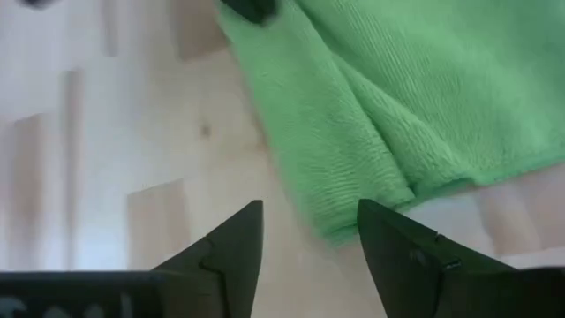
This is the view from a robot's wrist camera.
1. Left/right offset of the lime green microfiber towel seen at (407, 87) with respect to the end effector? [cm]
Right by 5.0cm
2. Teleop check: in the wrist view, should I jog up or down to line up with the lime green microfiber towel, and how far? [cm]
Up by 4.0cm
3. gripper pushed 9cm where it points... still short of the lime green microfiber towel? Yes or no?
No
